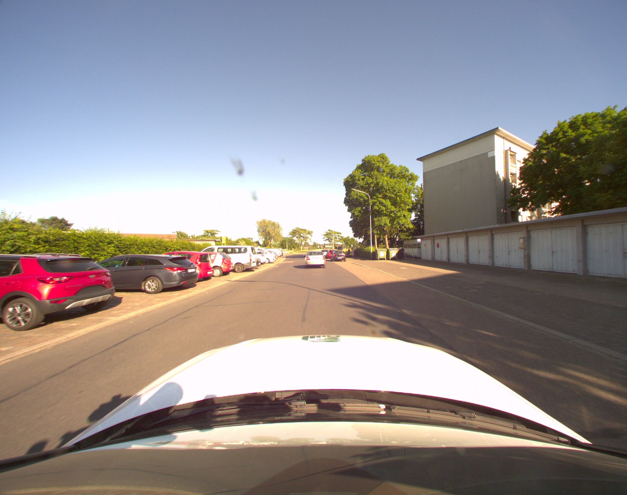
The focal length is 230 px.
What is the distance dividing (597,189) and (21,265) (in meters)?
30.9

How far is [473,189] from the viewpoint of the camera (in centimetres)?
3293

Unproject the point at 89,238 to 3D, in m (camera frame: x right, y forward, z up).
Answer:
(-12.09, 12.39, 0.40)

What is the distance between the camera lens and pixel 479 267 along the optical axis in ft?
53.6

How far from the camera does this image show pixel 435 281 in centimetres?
1042

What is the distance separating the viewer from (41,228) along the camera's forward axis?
396 inches

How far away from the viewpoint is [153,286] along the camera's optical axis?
28.7 ft

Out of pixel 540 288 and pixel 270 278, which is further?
pixel 270 278

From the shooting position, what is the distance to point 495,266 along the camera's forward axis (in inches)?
635

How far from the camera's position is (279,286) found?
968 centimetres

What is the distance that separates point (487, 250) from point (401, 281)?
10971mm

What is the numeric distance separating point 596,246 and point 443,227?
89.9 ft

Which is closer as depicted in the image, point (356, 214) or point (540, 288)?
point (540, 288)

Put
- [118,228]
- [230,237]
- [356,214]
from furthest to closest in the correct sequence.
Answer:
[230,237] > [356,214] > [118,228]

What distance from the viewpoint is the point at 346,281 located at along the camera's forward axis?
10773mm

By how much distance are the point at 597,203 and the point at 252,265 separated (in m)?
27.3

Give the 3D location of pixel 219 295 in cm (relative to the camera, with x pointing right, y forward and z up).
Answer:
(-347, 825, -173)

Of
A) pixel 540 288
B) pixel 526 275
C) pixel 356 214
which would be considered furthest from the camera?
pixel 356 214

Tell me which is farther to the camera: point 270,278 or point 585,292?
point 270,278

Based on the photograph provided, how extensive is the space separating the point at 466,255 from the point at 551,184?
565 inches

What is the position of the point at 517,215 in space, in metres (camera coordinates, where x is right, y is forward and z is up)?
(27.89, 32.85, 4.28)

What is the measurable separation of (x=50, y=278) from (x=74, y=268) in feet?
1.64

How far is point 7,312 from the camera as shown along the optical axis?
4.78 metres
